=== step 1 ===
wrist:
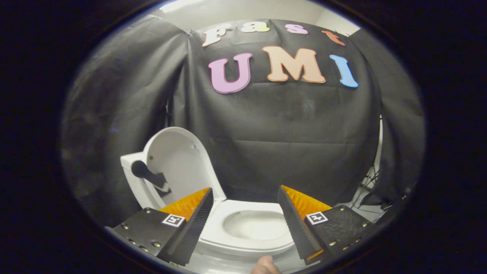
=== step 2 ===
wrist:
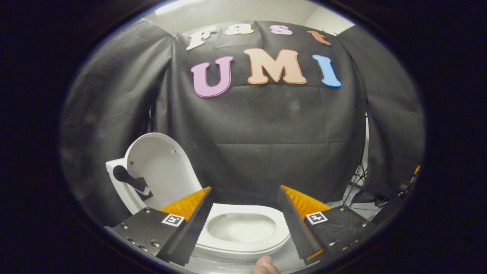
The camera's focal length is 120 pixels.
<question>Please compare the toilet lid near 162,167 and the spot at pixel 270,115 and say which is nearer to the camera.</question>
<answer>the toilet lid near 162,167</answer>
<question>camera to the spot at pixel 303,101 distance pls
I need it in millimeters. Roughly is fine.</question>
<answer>around 637 mm</answer>
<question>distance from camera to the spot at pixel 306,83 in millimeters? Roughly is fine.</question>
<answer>around 622 mm</answer>
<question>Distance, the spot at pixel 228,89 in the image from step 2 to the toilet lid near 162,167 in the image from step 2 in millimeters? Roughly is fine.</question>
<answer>around 621 mm</answer>
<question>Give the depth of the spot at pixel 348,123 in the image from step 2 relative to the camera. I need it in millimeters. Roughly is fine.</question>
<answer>around 588 mm</answer>
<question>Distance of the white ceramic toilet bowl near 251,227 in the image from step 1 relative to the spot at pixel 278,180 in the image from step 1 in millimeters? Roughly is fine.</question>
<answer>around 372 mm</answer>
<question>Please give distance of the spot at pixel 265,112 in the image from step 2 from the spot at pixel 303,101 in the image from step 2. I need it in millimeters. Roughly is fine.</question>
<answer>around 241 mm</answer>
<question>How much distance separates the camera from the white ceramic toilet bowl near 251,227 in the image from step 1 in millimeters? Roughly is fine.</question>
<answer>around 421 mm</answer>
